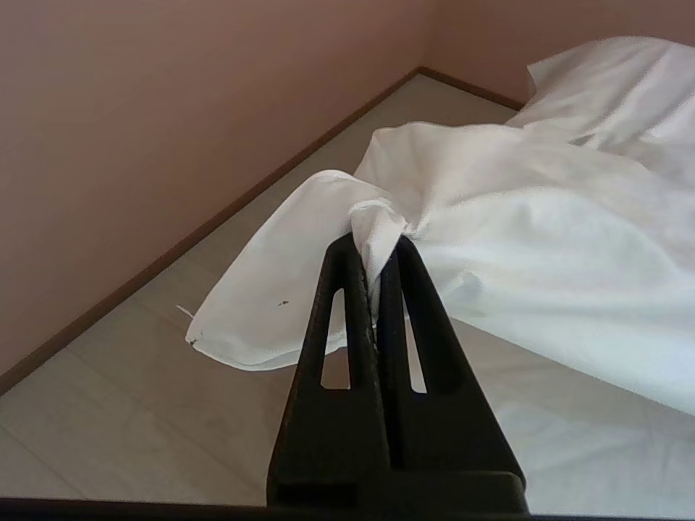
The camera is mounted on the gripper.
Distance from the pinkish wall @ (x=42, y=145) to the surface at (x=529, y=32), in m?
2.021
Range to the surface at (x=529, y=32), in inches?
82.5
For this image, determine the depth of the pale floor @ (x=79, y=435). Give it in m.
0.929
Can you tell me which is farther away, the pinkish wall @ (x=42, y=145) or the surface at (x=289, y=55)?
surface at (x=289, y=55)
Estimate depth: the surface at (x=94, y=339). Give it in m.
1.082
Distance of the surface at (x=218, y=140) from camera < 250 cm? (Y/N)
Y
